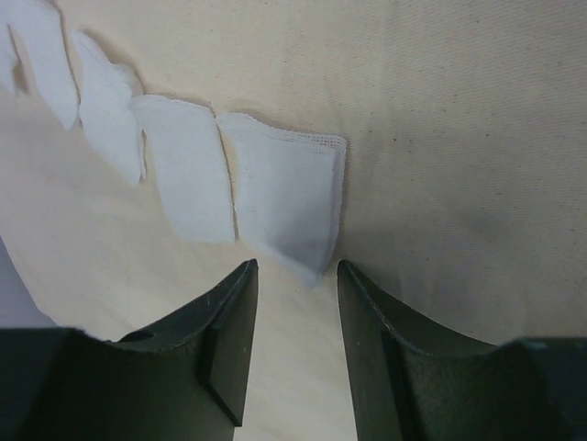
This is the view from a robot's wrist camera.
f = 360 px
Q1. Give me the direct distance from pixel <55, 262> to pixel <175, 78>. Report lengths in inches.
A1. Approx. 14.2 inches.

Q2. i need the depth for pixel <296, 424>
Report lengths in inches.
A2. Approx. 9.5 inches.

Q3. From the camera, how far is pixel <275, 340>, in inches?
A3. Approx. 8.0 inches.

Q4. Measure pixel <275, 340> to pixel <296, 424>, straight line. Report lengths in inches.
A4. Approx. 3.1 inches.

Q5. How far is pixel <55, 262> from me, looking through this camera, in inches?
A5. Approx. 16.1 inches.

